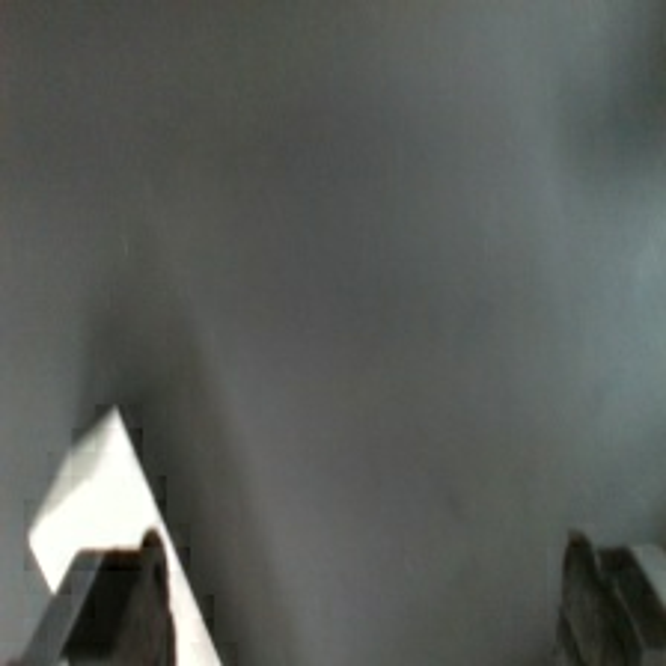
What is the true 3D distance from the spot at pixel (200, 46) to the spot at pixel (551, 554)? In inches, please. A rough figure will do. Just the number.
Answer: 7
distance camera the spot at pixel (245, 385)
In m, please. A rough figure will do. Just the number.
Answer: 0.17
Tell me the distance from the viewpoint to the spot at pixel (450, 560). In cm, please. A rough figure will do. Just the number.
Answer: 19
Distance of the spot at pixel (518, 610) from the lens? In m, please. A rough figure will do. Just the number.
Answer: 0.20
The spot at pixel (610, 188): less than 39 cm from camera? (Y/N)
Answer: Y.
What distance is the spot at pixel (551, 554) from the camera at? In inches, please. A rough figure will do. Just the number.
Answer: 8
